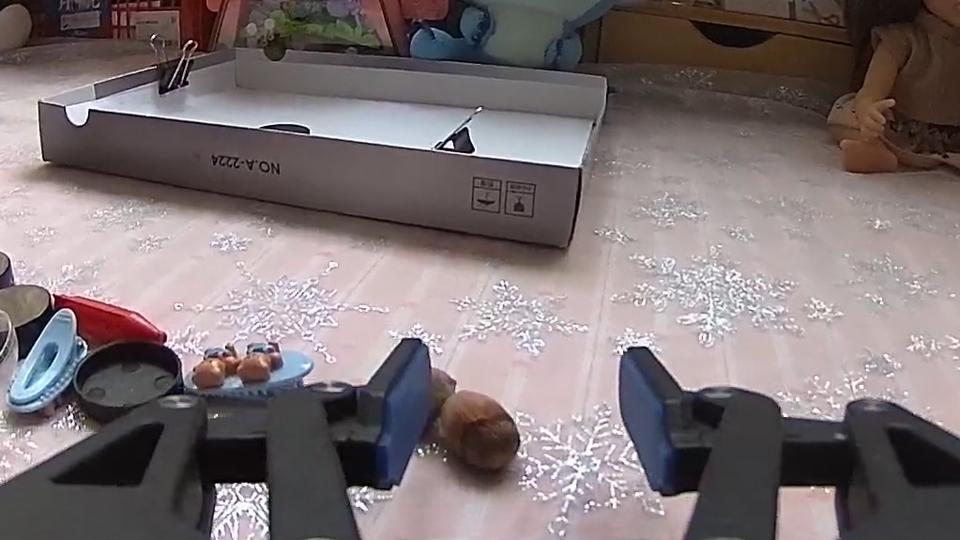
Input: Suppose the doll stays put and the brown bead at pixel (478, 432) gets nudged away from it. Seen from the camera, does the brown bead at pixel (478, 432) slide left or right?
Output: left
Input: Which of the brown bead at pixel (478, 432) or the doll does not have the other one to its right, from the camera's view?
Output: the doll
